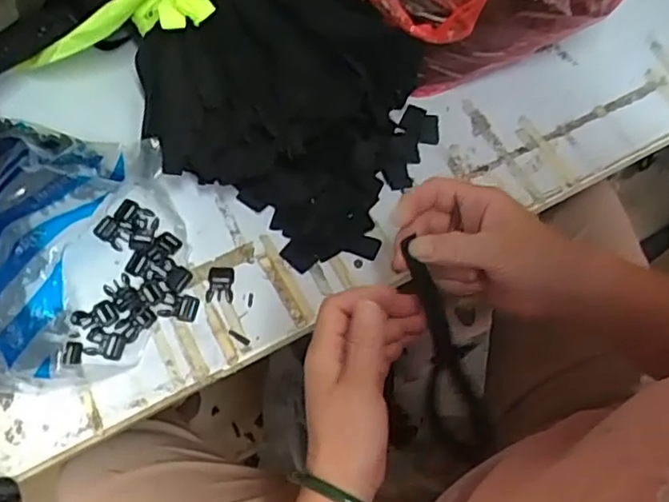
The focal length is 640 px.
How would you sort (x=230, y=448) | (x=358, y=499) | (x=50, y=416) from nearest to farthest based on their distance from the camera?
(x=358, y=499), (x=50, y=416), (x=230, y=448)

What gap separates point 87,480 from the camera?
56.9cm

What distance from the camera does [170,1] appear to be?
19.54 inches

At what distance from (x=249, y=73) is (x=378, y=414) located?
0.296 m

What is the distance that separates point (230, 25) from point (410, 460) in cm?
48.6

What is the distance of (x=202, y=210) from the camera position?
0.570 meters

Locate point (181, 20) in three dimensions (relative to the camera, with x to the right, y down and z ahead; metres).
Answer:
(-0.119, -0.179, 0.497)

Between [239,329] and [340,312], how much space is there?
13.6 centimetres

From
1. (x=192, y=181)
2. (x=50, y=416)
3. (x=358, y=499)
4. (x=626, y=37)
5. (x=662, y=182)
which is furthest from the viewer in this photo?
(x=662, y=182)

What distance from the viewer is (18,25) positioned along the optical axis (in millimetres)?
563

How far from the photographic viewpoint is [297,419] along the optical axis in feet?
2.596

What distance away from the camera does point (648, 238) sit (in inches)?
47.74

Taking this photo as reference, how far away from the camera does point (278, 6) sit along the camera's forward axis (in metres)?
0.538

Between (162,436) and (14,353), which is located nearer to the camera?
(14,353)

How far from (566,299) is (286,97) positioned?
274 mm

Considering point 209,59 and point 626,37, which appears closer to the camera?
point 209,59

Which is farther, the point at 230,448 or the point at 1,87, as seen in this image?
the point at 230,448

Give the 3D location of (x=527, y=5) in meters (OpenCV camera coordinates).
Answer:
(0.157, -0.200, 0.521)

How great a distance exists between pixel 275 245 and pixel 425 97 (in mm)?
205

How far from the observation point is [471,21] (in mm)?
519

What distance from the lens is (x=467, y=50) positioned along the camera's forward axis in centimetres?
55.6

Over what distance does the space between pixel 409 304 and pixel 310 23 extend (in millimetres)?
262

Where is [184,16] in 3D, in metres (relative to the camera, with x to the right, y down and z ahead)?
(-0.116, -0.182, 0.495)
